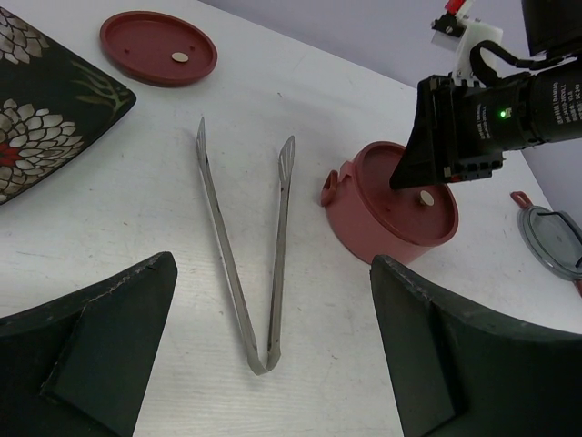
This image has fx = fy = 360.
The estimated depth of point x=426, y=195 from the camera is 17.0 inches.
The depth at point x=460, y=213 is 22.4 inches.
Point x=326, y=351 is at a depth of 13.8 inches.
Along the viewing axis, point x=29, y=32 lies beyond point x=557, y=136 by 4.3 inches.
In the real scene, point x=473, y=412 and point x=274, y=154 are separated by 16.4 inches, point to point.
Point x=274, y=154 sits 18.2 inches from the camera.
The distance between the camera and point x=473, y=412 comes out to 2.8 inches.
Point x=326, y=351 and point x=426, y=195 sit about 8.7 inches from each other.
